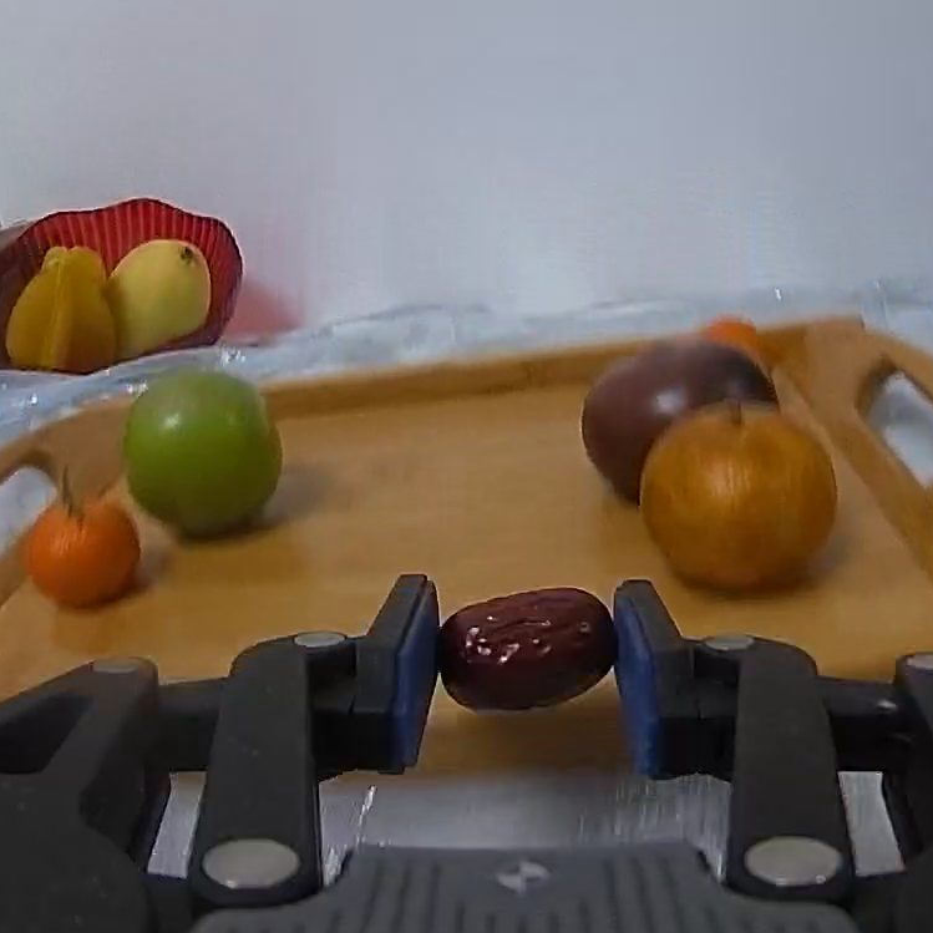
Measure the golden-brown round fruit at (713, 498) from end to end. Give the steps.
True size ≈ 5.3 cm
Edges: (640, 498), (836, 498)
Apparent size = 836 - 640 = 196 px
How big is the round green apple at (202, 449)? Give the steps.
True size ≈ 5.8 cm
Edges: (202, 371), (202, 536)
Apparent size = 536 - 371 = 165 px
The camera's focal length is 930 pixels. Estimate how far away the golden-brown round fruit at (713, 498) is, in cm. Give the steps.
Distance = focal length * true size / apparent size = 930 * 5.3 / 196 = 25.1 cm
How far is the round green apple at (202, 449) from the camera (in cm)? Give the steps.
Distance = focal length * true size / apparent size = 930 * 5.8 / 165 = 32.7 cm
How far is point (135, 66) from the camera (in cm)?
74.0
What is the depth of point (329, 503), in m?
0.34
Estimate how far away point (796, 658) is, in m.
0.10
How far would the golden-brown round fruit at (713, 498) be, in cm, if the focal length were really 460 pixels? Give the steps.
Distance = focal length * true size / apparent size = 460 * 5.3 / 196 = 12.4 cm
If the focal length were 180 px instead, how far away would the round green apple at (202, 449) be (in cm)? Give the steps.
Distance = focal length * true size / apparent size = 180 * 5.8 / 165 = 6.3 cm
